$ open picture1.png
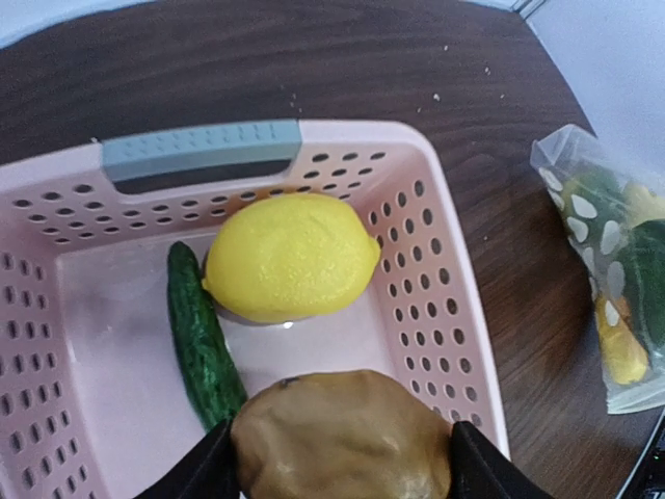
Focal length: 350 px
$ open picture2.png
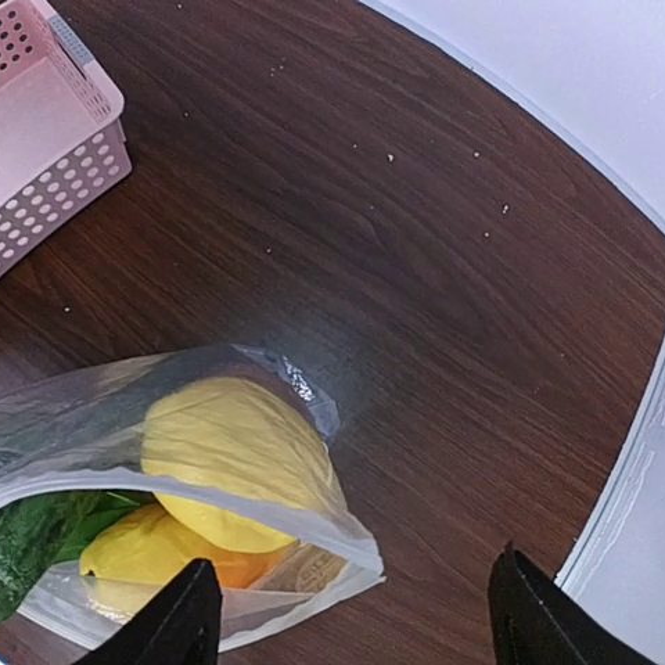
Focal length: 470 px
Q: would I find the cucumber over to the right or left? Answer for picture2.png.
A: Left
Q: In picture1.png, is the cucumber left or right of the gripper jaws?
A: Left
